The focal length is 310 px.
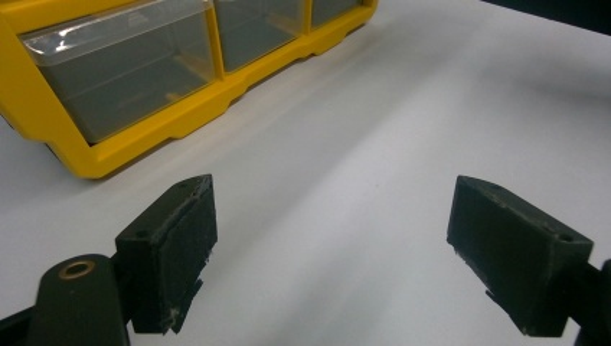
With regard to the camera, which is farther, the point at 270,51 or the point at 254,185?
the point at 270,51

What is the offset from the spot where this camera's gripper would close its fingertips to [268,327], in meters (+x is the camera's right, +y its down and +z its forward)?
(-0.031, 0.082, 0.066)

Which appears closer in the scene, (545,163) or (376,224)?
(376,224)

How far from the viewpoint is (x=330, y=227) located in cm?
22.3

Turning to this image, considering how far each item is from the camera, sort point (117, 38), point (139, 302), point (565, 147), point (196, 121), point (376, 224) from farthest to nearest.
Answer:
point (565, 147)
point (196, 121)
point (376, 224)
point (117, 38)
point (139, 302)

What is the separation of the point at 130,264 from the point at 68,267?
0.011m

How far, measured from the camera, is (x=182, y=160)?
0.832ft

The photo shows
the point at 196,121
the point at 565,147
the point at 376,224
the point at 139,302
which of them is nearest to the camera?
the point at 139,302

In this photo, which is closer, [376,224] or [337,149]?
[376,224]

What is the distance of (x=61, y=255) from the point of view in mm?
197

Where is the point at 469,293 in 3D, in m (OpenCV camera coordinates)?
(0.105, 0.077, 0.199)

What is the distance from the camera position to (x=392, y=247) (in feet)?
0.711

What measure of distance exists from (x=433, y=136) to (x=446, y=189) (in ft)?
0.201

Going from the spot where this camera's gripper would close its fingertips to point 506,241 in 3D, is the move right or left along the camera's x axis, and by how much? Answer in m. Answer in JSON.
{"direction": "right", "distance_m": 0.038}

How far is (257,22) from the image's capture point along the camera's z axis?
28.2 centimetres

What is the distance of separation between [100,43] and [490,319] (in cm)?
28.6

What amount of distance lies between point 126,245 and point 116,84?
0.617 feet

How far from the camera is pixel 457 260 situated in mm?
214

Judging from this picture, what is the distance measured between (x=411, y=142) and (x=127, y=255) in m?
0.260

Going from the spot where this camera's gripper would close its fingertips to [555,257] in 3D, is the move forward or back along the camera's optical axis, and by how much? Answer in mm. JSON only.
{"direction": "back", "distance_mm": 51}

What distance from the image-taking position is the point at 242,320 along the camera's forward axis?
18.1 centimetres

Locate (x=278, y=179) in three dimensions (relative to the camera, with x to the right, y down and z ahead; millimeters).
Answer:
(-21, 5, 248)

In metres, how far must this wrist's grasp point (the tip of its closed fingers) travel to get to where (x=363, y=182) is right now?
0.142

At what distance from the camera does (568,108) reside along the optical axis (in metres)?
0.334

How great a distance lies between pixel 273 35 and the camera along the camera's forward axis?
1.013 feet

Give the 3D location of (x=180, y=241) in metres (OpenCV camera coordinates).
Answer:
(-0.030, 0.016, 0.074)

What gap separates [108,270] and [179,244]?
16 millimetres
